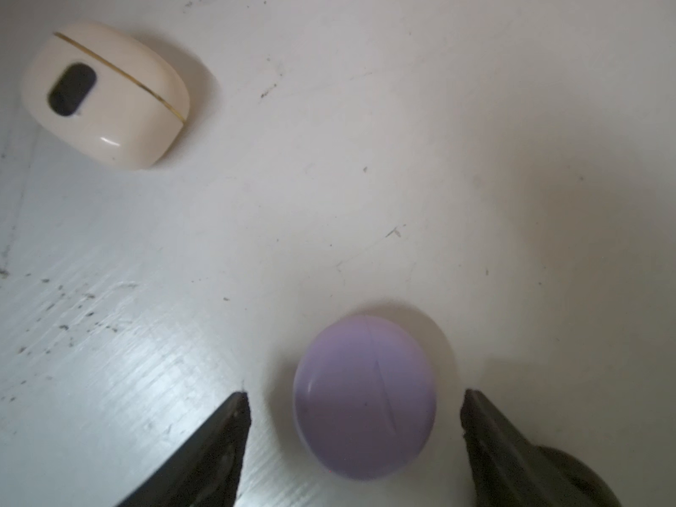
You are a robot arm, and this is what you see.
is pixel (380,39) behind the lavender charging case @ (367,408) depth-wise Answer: yes
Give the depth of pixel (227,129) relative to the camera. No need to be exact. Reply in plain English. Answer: Seen from the camera, pixel (227,129) lies at a depth of 12 centimeters.
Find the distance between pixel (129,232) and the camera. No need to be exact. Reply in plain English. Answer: In camera coordinates, pixel (129,232) has a depth of 12 centimeters.
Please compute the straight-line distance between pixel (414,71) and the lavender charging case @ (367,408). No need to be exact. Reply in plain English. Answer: The lavender charging case @ (367,408) lies at a distance from pixel (414,71) of about 13 centimeters.
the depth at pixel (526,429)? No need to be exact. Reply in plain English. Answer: Looking through the camera, pixel (526,429) is about 11 centimeters away.
